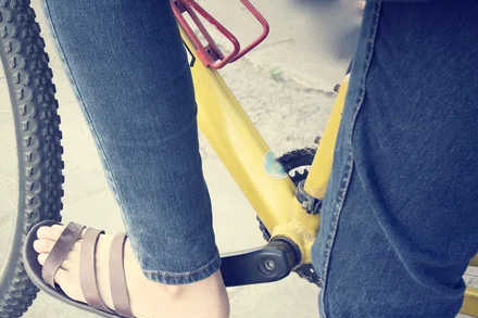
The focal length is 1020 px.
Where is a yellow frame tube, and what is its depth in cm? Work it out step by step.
Location: (240, 144)
Edge pixels: (181, 32), (284, 223)
Span in pixels = sqrt((284 - 181)**2 + (223 - 32)**2) = 217 px
Real span ~ 26.7 cm
Distance = focal length * real span / span in pixels = 1020 * 26.7 / 217 = 125.5 cm
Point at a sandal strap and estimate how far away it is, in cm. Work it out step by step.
Location: (118, 277)
Edge pixels: (115, 236), (123, 316)
Span in pixels = sqrt((123 - 115)**2 + (316 - 236)**2) = 80 px
Real span ~ 9.0 cm
Distance = focal length * real span / span in pixels = 1020 * 9.0 / 80 = 114.8 cm
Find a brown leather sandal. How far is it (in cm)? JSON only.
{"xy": [92, 287], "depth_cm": 116.1}
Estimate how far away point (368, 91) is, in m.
0.879
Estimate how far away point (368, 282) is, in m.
0.925
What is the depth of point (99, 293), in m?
1.164
